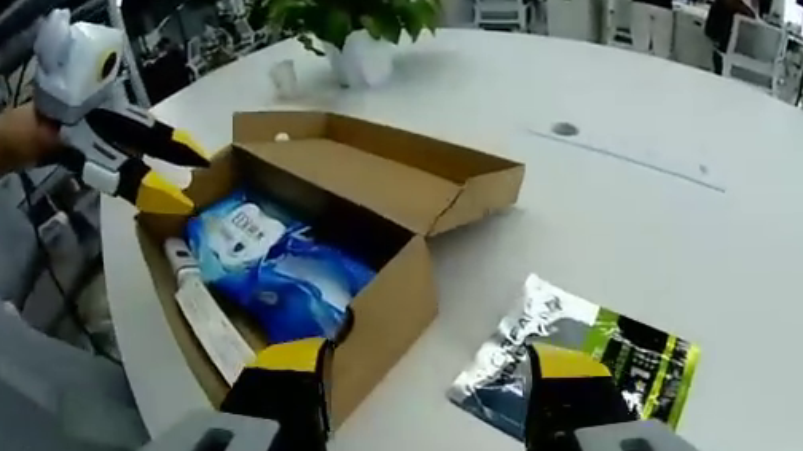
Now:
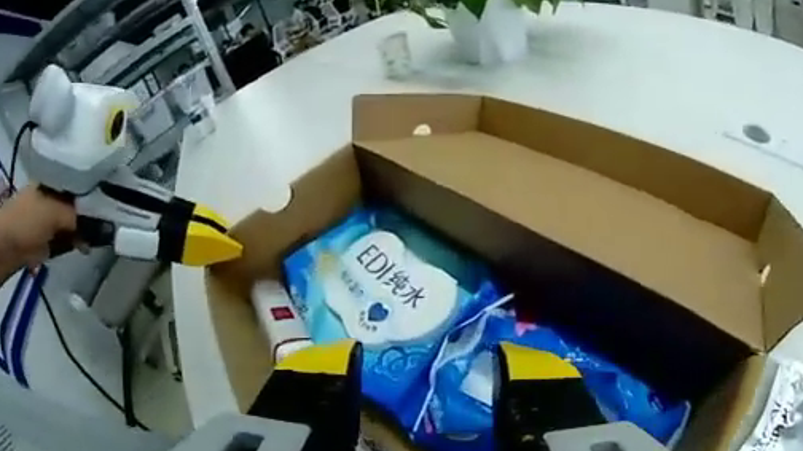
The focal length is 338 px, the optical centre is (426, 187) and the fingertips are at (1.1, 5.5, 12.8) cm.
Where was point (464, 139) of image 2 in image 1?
[308, 142]
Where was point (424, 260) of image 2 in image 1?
[270, 217]
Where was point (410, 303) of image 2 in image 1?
[257, 240]
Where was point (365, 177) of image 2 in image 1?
[239, 168]
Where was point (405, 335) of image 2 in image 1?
[252, 257]
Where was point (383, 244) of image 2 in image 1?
[247, 211]
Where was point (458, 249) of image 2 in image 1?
[292, 210]
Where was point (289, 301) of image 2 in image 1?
[187, 249]
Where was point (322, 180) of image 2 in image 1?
[212, 169]
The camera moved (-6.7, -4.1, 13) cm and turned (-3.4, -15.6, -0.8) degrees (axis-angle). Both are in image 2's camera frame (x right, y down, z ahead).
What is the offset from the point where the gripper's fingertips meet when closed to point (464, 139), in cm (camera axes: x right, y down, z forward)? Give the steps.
Same point in image 1: (308, 142)
Lens distortion: too large to triangulate
Depth ≈ 31.3 cm
Right of the camera = (x - centre x) × depth / focal length = (464 - 426) × 31.3 / 338 = 3.5 cm
Down from the camera = (y - centre y) × depth / focal length = (139 - 187) × 31.3 / 338 = -4.4 cm
From the fingertips = (right, down, depth) - fingertips = (3.5, -4.4, 31.3) - (1.1, 5.5, 12.8) = (2.4, -9.9, 18.5) cm
Between the fingers? no
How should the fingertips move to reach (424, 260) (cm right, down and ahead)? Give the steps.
Same point in image 1: (270, 217)
Lens distortion: small
With the camera's turn undone = (270, 217) rotated by (3.4, 15.6, 0.8) degrees = (372, 194)
Shift in y = 194 - 260 = -66 px
Pixels from centre = 194 - 187 = 7 px
Depth = (focal length × move down - pixels from centre × move ahead) / shift = (338 × (-4.1) - 7 × 13) / (-66) = (-1385.8 - 91) / (-66) = -1476.8 / (-66) = 22.4 cm
Right of the camera = (x - centre x) × depth / focal length = (424 - 426) × 22.4 / 338 = -0.1 cm
Down from the camera = (y - centre y) × depth / focal length = (260 - 187) × 22.4 / 338 = 4.8 cm
From the fingertips = (right, down, depth) - fingertips = (-0.1, 4.8, 22.4) - (1.1, 5.5, 12.8) = (-1.2, -0.7, 9.6) cm
Between the fingers? no
